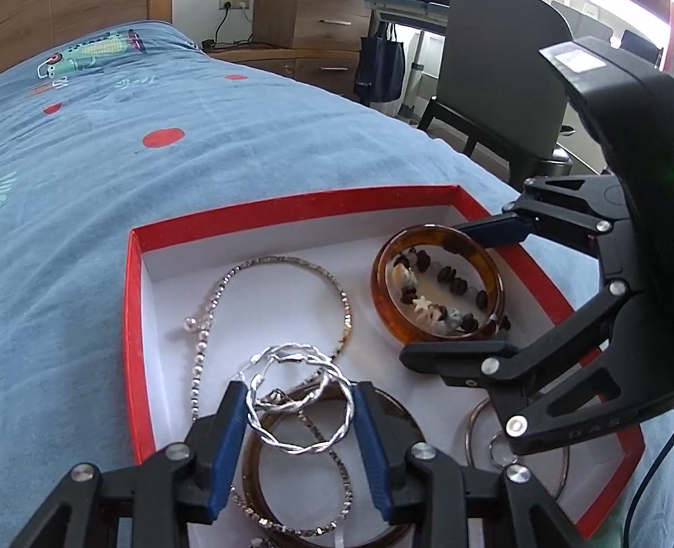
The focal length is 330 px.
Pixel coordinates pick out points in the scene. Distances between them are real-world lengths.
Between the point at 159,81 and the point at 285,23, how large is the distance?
113.3 cm

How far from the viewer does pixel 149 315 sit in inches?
5.16

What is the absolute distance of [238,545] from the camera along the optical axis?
0.08 m

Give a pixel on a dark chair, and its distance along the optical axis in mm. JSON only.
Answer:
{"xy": [503, 62], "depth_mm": 653}

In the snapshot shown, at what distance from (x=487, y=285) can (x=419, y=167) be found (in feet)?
0.50

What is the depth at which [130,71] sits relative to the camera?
543 millimetres

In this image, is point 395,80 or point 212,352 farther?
point 395,80

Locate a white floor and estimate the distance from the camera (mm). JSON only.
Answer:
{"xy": [175, 363], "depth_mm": 126}

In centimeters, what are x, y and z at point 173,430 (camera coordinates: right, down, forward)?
(-6.3, 6.1, 10.6)

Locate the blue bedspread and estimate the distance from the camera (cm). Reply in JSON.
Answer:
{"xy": [38, 264], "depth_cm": 14.3}

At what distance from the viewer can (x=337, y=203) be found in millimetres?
177

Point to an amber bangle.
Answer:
(386,292)

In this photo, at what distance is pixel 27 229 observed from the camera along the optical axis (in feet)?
0.53

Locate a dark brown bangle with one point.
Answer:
[333,542]

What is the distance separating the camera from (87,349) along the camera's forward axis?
11.8 cm

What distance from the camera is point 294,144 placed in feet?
0.90

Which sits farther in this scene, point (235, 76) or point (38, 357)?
point (235, 76)

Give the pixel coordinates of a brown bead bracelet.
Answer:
(449, 280)

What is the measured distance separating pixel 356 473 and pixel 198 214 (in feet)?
0.44

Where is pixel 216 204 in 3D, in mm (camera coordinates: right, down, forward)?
(-79, -47, 203)

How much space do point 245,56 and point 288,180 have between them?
132.7cm

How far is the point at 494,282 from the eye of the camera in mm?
166

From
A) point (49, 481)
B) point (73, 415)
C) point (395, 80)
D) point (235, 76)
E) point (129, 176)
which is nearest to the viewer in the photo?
point (49, 481)
